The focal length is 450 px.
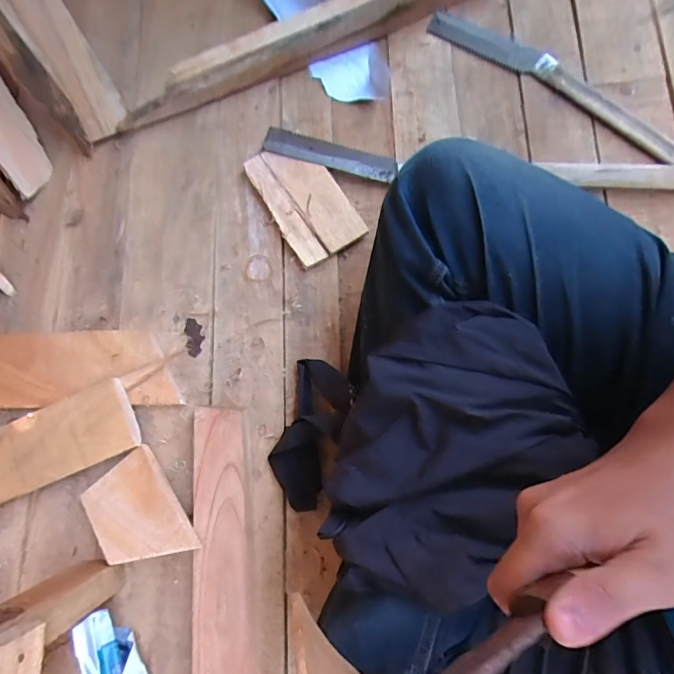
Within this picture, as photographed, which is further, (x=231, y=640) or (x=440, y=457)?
(x=231, y=640)

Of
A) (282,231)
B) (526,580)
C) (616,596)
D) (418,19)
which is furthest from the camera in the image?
(418,19)

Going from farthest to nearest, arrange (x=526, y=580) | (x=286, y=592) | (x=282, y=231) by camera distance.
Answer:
(x=282, y=231) → (x=286, y=592) → (x=526, y=580)

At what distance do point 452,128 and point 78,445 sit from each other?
2.114 ft

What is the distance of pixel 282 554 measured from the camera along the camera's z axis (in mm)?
525

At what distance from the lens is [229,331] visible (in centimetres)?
58.7

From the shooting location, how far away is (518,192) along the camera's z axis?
1.281 feet

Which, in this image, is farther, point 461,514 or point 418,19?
point 418,19

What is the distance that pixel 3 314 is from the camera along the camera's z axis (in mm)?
611

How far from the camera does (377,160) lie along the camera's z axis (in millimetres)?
613

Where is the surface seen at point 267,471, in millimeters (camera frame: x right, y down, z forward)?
(-84, 161, 546)

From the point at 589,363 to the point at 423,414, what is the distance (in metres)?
0.14

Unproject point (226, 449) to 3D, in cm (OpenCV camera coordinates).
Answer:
(-12.7, 12.9, 51.9)

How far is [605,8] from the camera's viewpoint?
0.68 meters

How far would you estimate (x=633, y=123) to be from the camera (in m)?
0.61

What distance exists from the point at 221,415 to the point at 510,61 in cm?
64.9

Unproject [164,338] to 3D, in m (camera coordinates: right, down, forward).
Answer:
(-0.225, 0.003, 0.592)

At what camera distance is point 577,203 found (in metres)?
0.40

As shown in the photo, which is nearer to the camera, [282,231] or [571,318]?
[571,318]

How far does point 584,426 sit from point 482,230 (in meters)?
0.18

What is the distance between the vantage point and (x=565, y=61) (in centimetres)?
65.5

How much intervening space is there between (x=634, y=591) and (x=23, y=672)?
1.389ft

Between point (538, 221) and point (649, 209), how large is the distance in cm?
32.3
